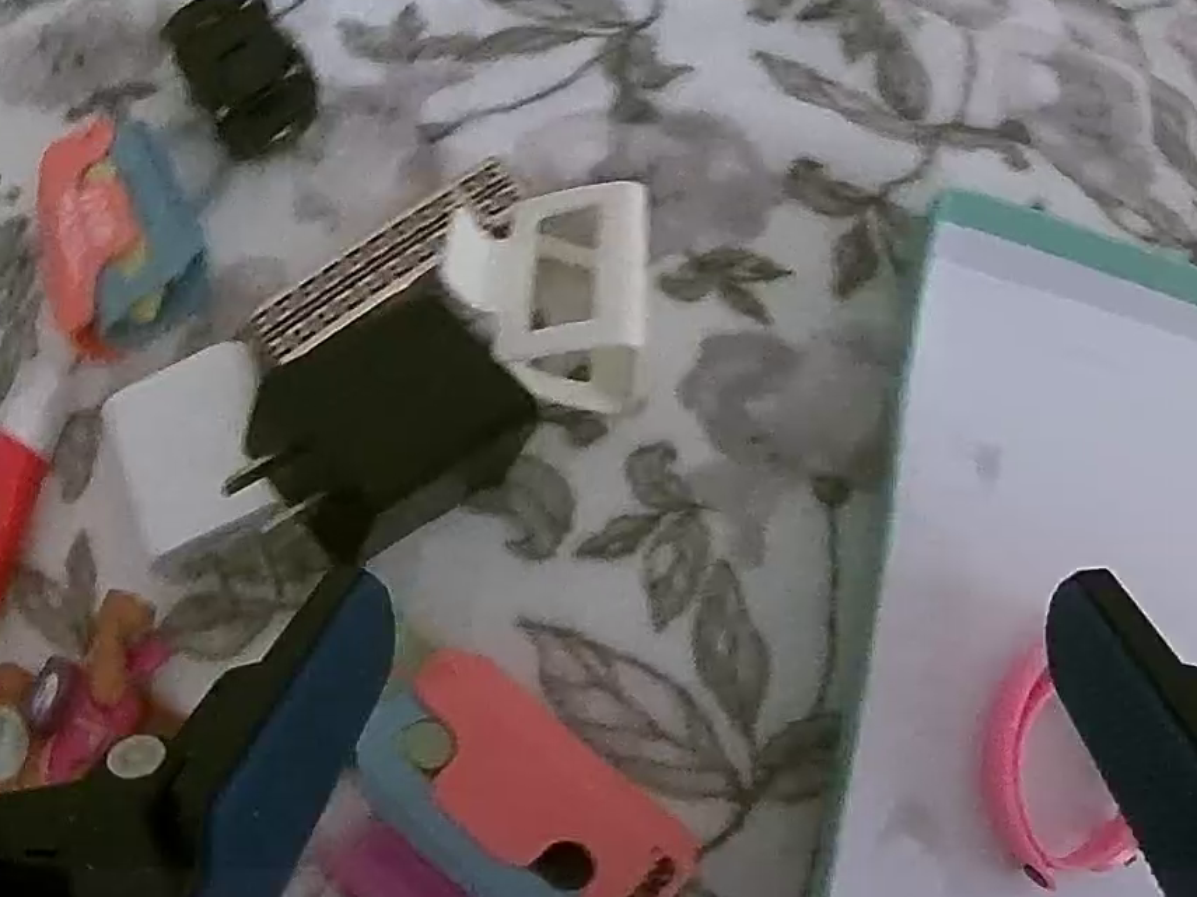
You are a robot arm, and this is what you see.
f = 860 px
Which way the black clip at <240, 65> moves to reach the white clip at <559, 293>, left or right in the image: right.
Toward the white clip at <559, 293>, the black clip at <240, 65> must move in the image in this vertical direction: down.
